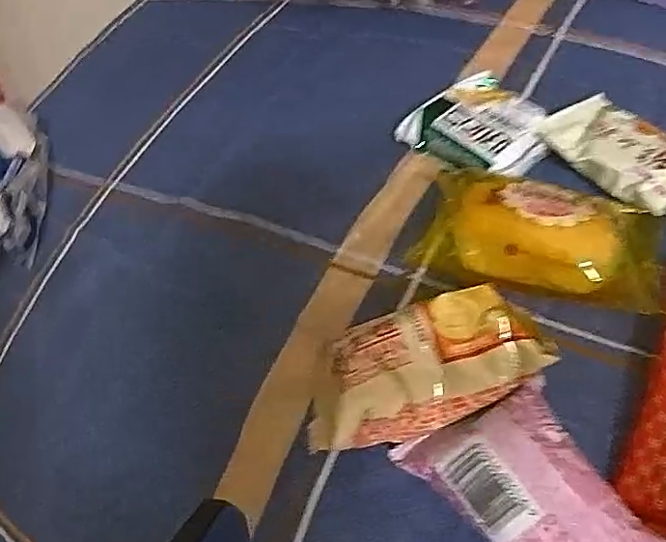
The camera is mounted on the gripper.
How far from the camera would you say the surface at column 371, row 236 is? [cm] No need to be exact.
30 centimetres

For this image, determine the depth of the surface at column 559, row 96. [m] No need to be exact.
0.33 metres

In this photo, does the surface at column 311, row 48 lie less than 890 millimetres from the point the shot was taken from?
yes

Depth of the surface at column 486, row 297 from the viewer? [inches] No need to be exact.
9 inches

